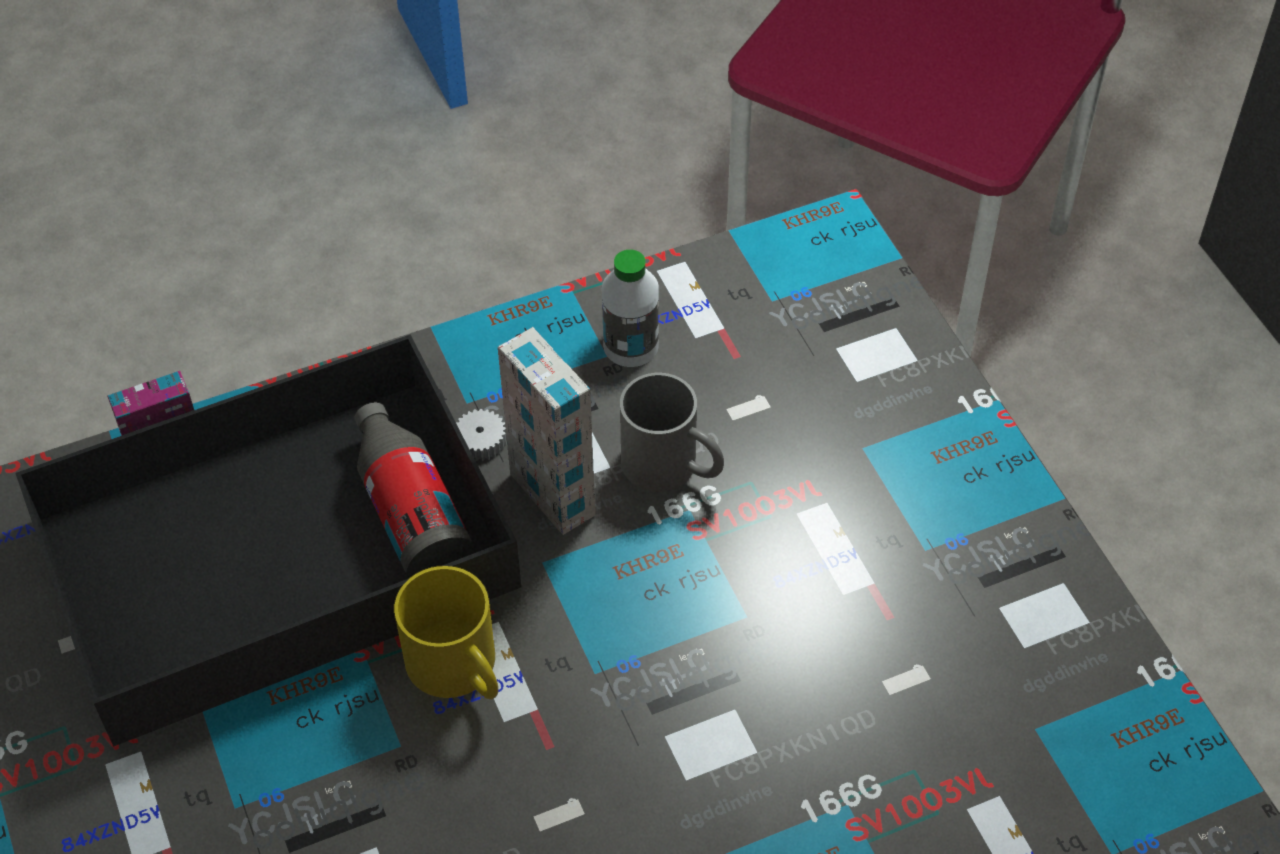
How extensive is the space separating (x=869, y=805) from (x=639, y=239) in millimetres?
1635

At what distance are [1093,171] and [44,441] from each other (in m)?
1.705

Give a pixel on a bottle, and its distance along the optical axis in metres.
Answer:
(408, 494), 1.792 metres

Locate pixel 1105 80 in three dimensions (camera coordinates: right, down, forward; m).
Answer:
(0.789, -0.588, 3.394)

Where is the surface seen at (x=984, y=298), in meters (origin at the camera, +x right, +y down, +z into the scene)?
(0.534, -0.199, 3.103)

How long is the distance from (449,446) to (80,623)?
0.370 metres

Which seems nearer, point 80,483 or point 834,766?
point 834,766

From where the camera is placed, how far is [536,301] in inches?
79.40

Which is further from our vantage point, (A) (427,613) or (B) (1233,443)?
(B) (1233,443)

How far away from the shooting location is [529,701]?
1.741 meters

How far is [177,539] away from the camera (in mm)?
1842

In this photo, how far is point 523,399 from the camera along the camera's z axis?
174.7 centimetres

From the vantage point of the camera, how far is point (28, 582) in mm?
1819

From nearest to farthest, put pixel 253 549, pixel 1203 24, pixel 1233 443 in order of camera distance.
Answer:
pixel 253 549 → pixel 1233 443 → pixel 1203 24

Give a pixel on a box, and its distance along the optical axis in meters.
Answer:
[548, 429], 1.731 meters

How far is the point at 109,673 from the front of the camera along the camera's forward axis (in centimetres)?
175.8

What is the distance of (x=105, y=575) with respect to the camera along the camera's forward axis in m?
1.819

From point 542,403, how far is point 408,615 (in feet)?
0.724

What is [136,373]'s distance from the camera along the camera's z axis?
302.5cm
